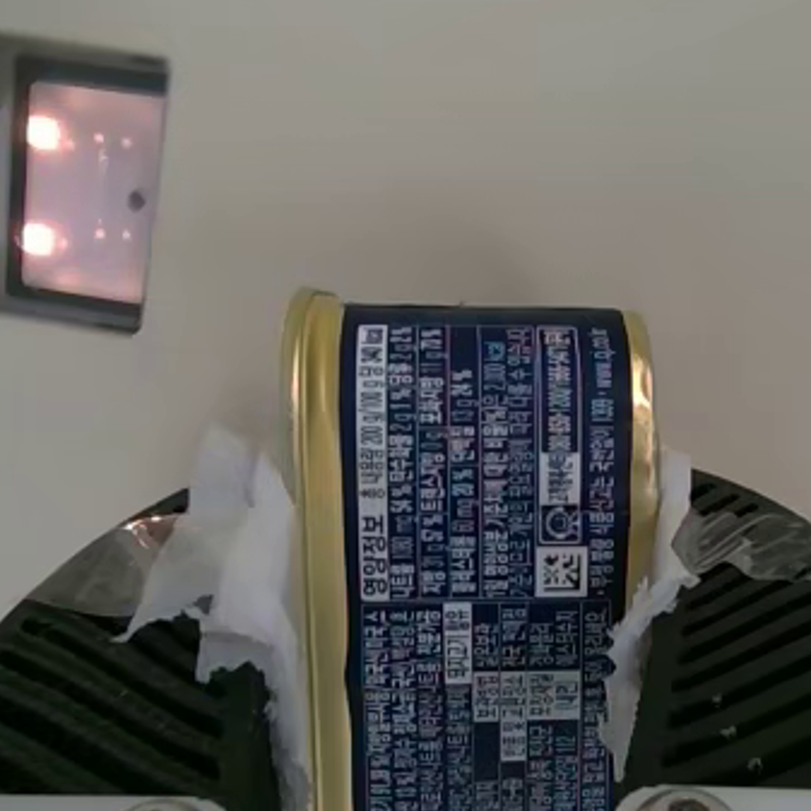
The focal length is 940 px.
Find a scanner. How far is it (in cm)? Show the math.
Location: (83, 188)
Endpoints: (31, 316), (66, 44)
Span in pixels = sqrt((66 - 31)**2 + (316 - 44)**2) = 274 px
Actual span ~ 6.3 cm
Distance = focal length * actual span / span in pixels = 940 * 6.3 / 274 = 21.6 cm
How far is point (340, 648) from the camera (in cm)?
11.4
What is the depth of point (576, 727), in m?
0.119
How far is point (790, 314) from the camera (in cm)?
21.1
